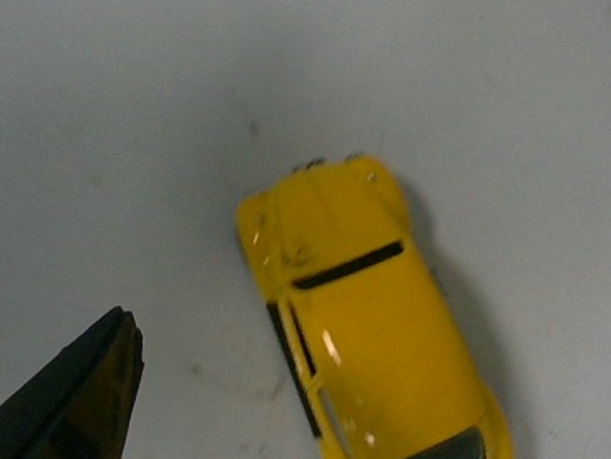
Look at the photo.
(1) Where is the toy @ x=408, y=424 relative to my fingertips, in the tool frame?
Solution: 0.013 m right, 0.069 m down and 0.035 m forward
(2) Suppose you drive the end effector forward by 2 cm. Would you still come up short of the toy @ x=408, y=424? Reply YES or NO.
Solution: YES
